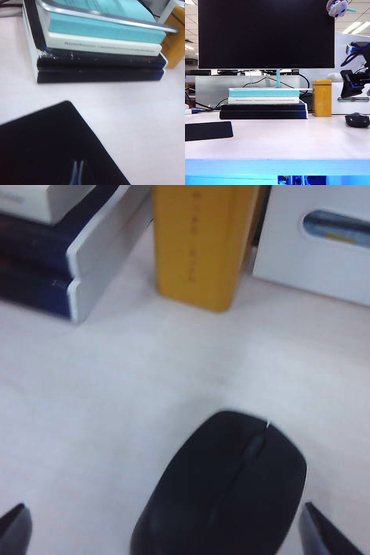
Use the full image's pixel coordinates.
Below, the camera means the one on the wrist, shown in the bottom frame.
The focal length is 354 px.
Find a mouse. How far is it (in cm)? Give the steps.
Location: (226, 493)
Endpoints: (164, 470), (286, 535)
Size in pixels = √((286 − 164)² + (535 − 470)²) = 138 px
Physical size ≈ 6.1 cm
Distance = focal length × physical size / size in pixels = 354 × 6.1 / 138 = 15.6 cm
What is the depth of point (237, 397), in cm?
22.0
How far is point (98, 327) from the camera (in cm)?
24.4
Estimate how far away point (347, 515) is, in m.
0.184
